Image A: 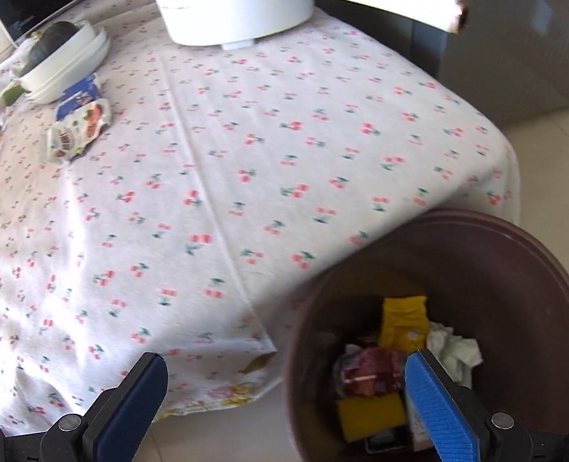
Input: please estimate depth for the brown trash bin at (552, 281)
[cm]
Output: Around 21 cm.
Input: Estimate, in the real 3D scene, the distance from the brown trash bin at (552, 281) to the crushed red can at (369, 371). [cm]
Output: Around 25 cm.
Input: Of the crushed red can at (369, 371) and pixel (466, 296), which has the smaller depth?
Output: Pixel (466, 296).
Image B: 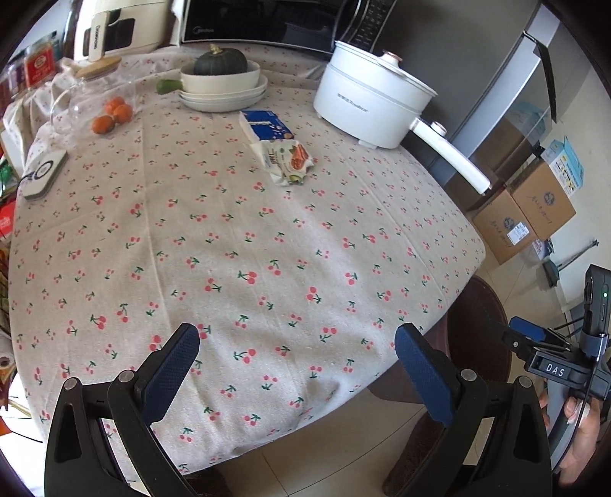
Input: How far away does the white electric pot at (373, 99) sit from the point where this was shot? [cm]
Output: Around 34 cm.
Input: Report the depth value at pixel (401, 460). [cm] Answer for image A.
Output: Around 33 cm.
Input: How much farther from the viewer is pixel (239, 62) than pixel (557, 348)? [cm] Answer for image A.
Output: Around 15 cm.
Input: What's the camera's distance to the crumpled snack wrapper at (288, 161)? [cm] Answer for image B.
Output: Around 31 cm.
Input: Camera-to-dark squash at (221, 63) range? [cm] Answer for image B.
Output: Around 28 cm.
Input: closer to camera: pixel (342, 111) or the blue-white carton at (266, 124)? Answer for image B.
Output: The blue-white carton at (266, 124).
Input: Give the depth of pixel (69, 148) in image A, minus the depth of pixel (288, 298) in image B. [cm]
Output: 8 cm.
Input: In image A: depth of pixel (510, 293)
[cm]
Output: Around 26 cm.
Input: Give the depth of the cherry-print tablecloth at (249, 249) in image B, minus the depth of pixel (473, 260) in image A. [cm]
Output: -4 cm.
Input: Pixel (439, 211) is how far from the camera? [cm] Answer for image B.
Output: Around 38 cm.
